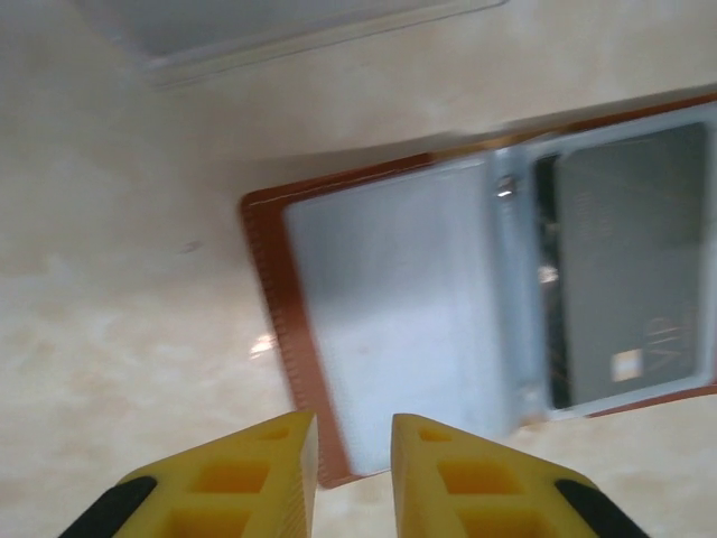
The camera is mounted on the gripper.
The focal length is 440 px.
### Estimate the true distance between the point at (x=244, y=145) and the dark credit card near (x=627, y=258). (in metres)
~0.122 m

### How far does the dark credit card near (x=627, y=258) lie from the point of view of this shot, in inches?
I'd estimate 5.3 in.

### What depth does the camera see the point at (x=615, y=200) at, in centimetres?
The depth is 12.9 cm.

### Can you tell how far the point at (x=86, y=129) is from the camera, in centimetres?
It's roughly 12.8 cm from the lens.

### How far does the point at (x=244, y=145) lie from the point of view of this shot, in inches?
The camera is 5.2 in from the point at (x=244, y=145).

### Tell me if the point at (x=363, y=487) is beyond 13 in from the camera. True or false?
false

